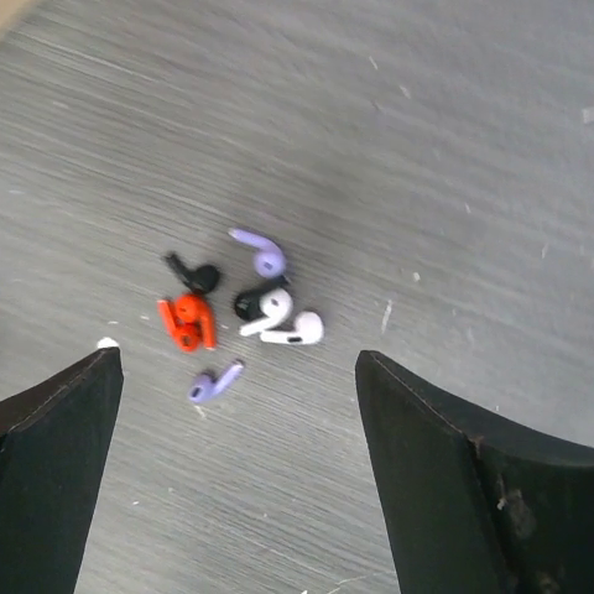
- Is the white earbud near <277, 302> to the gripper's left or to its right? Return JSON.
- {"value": "right"}
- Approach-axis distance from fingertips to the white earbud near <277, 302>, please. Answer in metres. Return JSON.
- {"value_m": 0.076}
